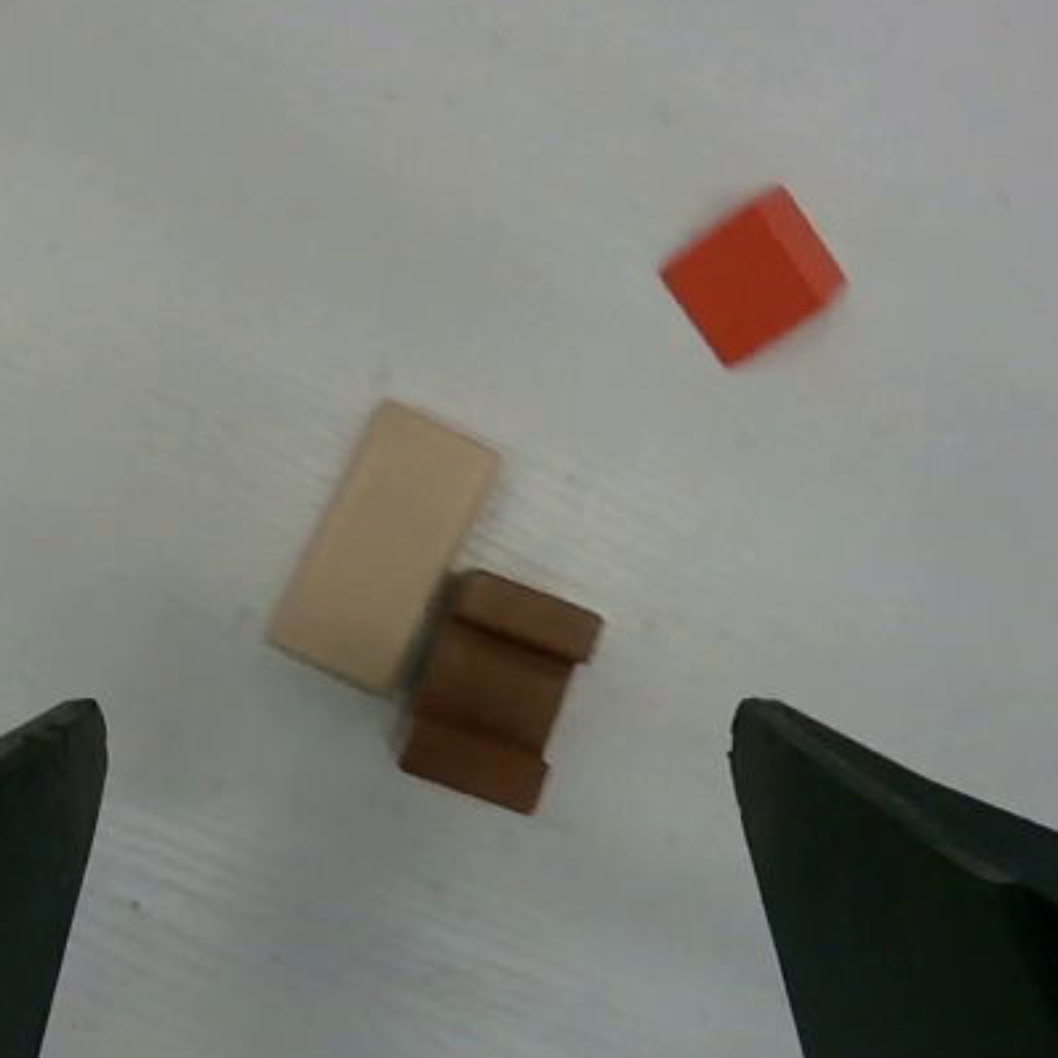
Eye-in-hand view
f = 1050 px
- If a scanner read the photo column by column starting from the right, which would it reach first: the brown notched block near 497,691 or the red block near 752,273?
- The red block.
- If the brown notched block near 497,691 and the red block near 752,273 traded places in a tray, with the brown notched block near 497,691 moving to where the red block near 752,273 is, which way in the image would the brown notched block near 497,691 move, left or right?
- Right.
- If the items were numbered upward starting from the bottom of the picture, which of the tan block near 385,542 or the red block near 752,273 gets the smaller number?
- The tan block.
